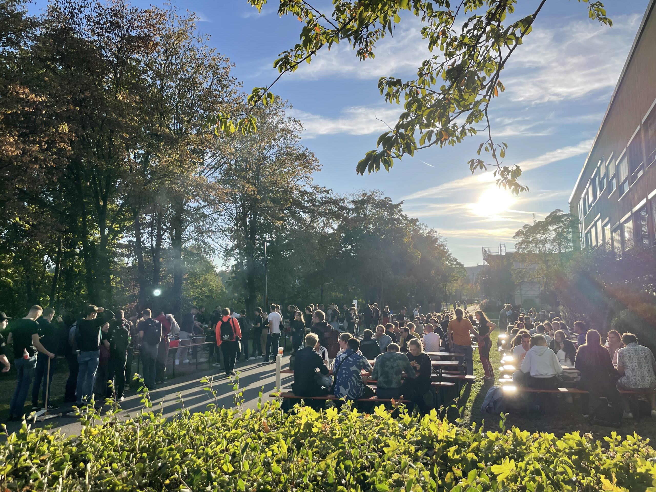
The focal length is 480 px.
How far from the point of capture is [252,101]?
182 inches

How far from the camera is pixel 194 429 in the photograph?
3.38 metres

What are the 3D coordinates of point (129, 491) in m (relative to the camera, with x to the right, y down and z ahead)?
(-0.99, 1.22, 2.41)

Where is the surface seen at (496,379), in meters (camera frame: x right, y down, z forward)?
(4.24, 3.36, 12.15)

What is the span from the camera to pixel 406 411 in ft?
13.1

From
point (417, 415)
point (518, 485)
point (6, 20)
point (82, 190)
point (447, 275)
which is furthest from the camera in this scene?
point (447, 275)

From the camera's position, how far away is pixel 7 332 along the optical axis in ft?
38.5

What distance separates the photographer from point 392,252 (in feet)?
165

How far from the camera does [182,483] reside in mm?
2529

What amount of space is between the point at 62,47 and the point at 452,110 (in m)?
17.9

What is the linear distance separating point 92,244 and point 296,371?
17.3 m

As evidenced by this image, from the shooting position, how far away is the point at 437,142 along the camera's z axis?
5.05 meters

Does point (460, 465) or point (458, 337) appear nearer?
point (460, 465)

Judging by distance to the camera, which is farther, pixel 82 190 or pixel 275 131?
pixel 275 131

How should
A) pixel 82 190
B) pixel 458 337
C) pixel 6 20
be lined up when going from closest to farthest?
pixel 458 337, pixel 6 20, pixel 82 190

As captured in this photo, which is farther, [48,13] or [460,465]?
[48,13]

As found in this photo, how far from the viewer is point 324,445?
306 centimetres

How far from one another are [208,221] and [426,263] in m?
42.5

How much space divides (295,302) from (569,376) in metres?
32.7

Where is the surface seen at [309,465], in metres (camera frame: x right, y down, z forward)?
(-0.10, 1.19, 2.62)

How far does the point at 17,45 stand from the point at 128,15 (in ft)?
16.0

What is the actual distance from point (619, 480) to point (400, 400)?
16.9 feet

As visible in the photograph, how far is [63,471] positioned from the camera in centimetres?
250
